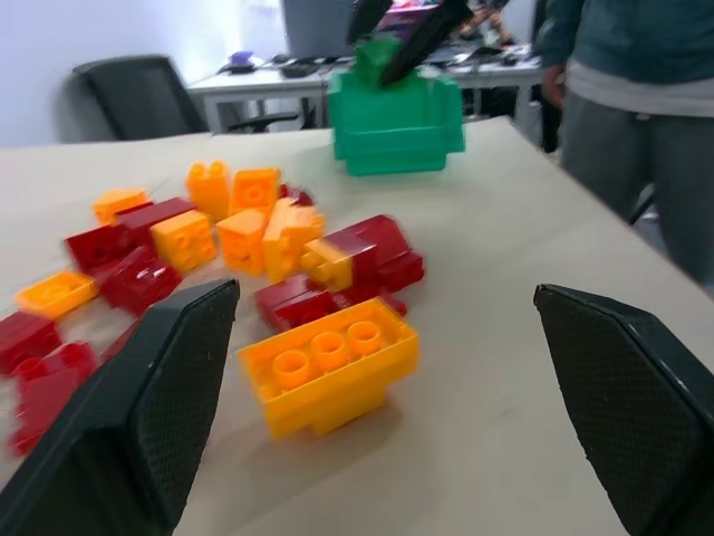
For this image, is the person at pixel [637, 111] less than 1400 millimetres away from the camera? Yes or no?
Yes

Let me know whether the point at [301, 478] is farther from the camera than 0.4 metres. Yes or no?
No

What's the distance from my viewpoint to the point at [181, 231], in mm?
~283 millimetres

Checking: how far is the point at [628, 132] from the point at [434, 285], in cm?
~83.3 centimetres

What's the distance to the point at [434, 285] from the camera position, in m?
~0.267 metres

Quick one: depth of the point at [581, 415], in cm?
~8.1 centimetres

